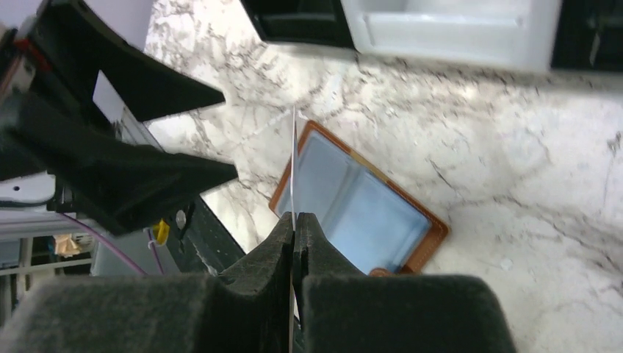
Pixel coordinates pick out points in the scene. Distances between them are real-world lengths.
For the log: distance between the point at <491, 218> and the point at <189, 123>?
I'd say 425 mm.

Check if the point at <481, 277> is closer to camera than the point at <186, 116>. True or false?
True

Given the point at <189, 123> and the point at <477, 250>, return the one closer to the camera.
The point at <477, 250>, it seems.

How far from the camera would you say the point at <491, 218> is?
Depth: 196 mm.

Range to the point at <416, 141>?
Its depth is about 231 mm.

